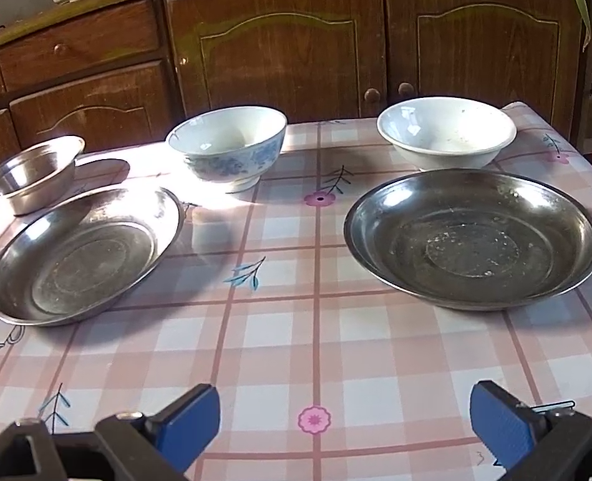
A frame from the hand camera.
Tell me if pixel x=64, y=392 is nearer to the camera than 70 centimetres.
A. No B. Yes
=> B
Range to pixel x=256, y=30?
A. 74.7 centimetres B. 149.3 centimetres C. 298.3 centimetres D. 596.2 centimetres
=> A
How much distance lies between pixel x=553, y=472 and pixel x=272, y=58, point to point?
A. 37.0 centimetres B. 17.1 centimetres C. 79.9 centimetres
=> C
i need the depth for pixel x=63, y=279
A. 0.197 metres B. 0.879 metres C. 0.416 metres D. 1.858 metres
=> C
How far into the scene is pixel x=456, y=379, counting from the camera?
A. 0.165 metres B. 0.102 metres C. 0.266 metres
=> C
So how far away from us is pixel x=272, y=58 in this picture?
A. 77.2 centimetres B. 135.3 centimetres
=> A
